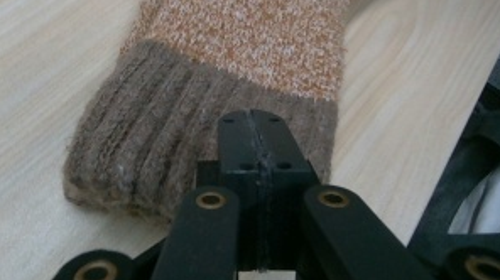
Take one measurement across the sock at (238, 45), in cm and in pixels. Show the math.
True size ~ 9.0 cm
Edge pixels: (158, 7), (337, 92)
Apparent size = sqrt((337 - 158)**2 + (92 - 7)**2) = 198 px
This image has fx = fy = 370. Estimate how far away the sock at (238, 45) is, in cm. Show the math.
Depth = focal length * true size / apparent size = 370 * 9.0 / 198 = 16.8 cm
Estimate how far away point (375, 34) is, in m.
0.205
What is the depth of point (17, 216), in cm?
13.3
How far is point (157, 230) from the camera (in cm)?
13.1
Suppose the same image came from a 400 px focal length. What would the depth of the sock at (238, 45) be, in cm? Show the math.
Depth = focal length * true size / apparent size = 400 * 9.0 / 198 = 18.2 cm
